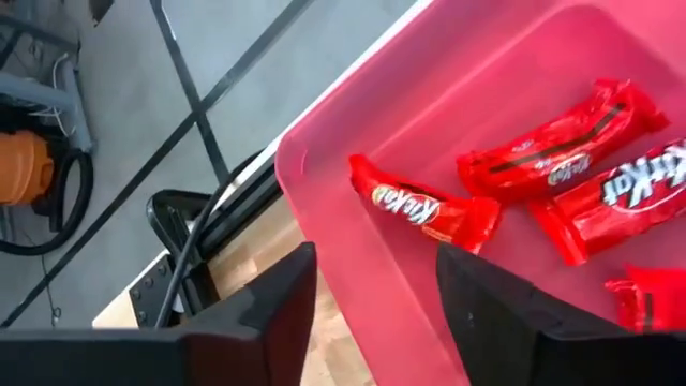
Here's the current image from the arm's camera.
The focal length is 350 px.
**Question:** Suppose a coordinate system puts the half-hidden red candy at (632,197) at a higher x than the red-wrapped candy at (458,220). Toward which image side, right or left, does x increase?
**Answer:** right

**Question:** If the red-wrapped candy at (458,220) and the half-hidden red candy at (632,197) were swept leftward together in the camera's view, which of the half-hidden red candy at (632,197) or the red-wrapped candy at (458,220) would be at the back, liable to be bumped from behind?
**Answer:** the half-hidden red candy

